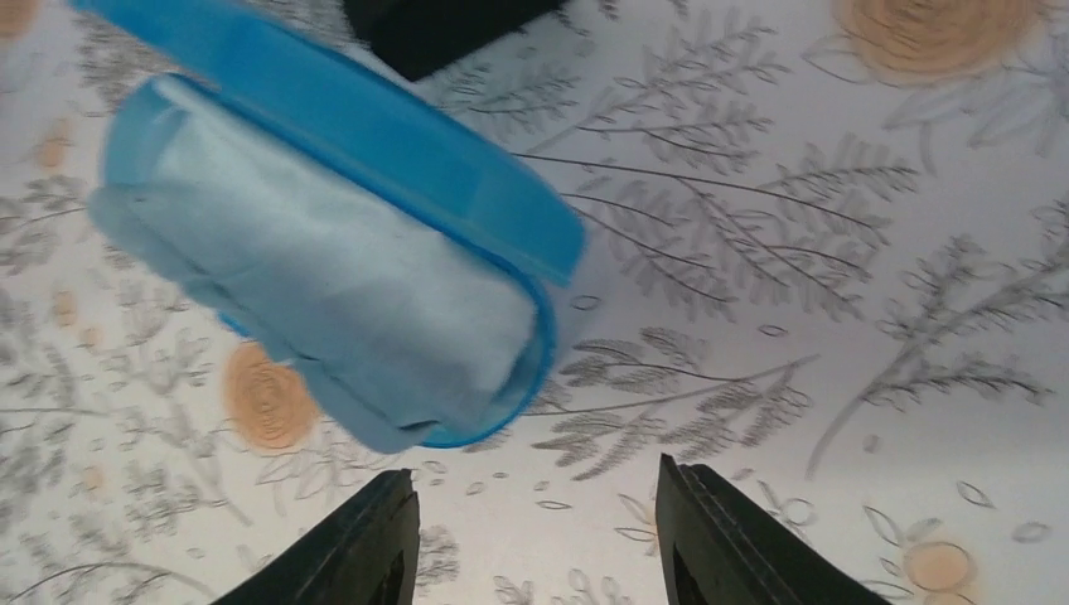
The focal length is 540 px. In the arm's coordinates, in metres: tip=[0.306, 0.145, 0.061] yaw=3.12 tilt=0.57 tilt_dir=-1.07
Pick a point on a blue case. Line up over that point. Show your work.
Blue case: at (291, 85)
Spot straight below the gripper: (609, 441)
Gap right in the picture ≈ -0.032 m
Gap up in the picture ≈ 0.069 m
Picture right, in the arm's axes = (cos(yaw), sin(yaw)) = (cos(3.12), sin(3.12)) = (-1.000, 0.022)
Picture up, in the arm's axes = (-sin(yaw), cos(yaw)) = (-0.022, -1.000)
Move = gap right · picture right + gap up · picture up = -0.032 · (-1.000, 0.022) + 0.069 · (-0.022, -1.000) = (0.030, -0.070) m
Goal = tip + move = (0.306, 0.145) + (0.030, -0.070) = (0.336, 0.075) m
Length of the move = √(0.030² + (-0.070)²) = 0.076 m
Lined up before the move (within 0.02 m)? 0.076 ≥ 0.02, so no
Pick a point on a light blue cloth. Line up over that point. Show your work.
Light blue cloth: at (368, 303)
Spot straight below the gripper: (609, 441)
Gap right in the picture ≈ -0.073 m
Gap up in the picture ≈ 0.039 m
Picture right, in the arm's axes = (cos(yaw), sin(yaw)) = (cos(3.12), sin(3.12)) = (-1.000, 0.022)
Picture up, in the arm's axes = (-sin(yaw), cos(yaw)) = (-0.022, -1.000)
Move = gap right · picture right + gap up · picture up = -0.073 · (-1.000, 0.022) + 0.039 · (-0.022, -1.000) = (0.072, -0.041) m
Goal = tip + move = (0.306, 0.145) + (0.072, -0.041) = (0.378, 0.104) m
Length of the move = √(0.072² + (-0.041)²) = 0.083 m
Lined up before the move (within 0.02 m)? 0.083 ≥ 0.02, so no
